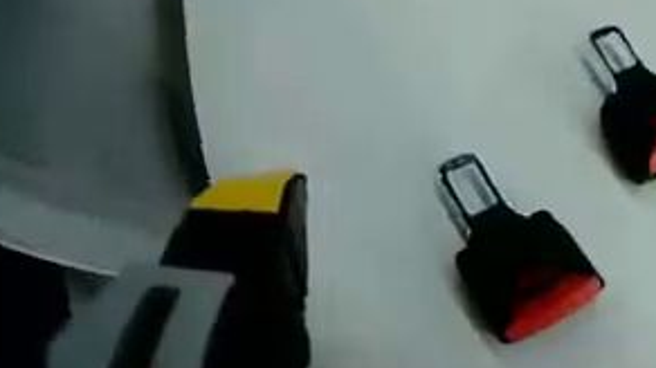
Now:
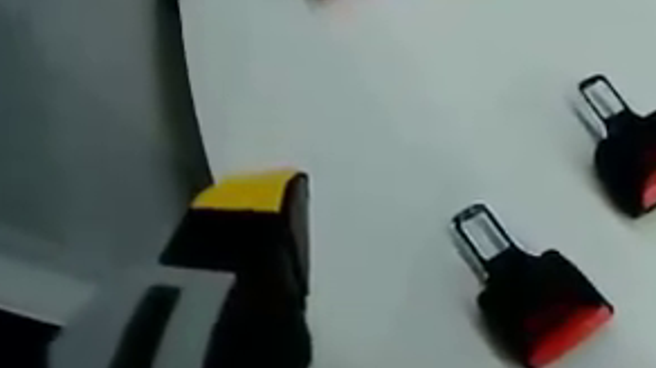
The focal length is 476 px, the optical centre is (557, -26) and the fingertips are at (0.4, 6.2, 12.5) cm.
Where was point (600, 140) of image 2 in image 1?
[608, 96]
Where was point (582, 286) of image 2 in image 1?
[573, 254]
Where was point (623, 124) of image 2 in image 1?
[634, 80]
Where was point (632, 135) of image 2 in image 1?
[643, 93]
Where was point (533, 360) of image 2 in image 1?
[510, 332]
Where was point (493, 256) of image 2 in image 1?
[478, 212]
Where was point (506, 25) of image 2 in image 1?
out of view
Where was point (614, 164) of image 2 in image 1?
[621, 124]
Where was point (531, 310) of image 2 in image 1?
[514, 276]
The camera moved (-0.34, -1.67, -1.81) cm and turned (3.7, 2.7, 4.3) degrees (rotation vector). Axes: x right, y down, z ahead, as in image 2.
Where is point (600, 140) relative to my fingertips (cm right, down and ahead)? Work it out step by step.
In image 1: (608, 96)
Lens distortion: too large to triangulate
Estimated depth ≈ 25.0 cm
Right of the camera ≈ 2.4 cm
Down from the camera ≈ 9.2 cm
Offset = (right, down, depth) - fingertips = (2.4, 9.2, 25.0) - (0.4, 6.2, 12.5) = (2.0, 3.0, 12.5) cm
Would the fingertips close on that exact spot? no
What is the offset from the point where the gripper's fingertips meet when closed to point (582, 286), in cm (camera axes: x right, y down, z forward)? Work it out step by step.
In image 1: (573, 254)
Lens distortion: too large to triangulate
Estimated depth ≈ 18.2 cm
Right of the camera ≈ 1.2 cm
Down from the camera ≈ 14.2 cm
Offset = (right, down, depth) - fingertips = (1.2, 14.2, 18.2) - (0.4, 6.2, 12.5) = (0.8, 8.0, 5.7) cm
Would the fingertips close on that exact spot? no
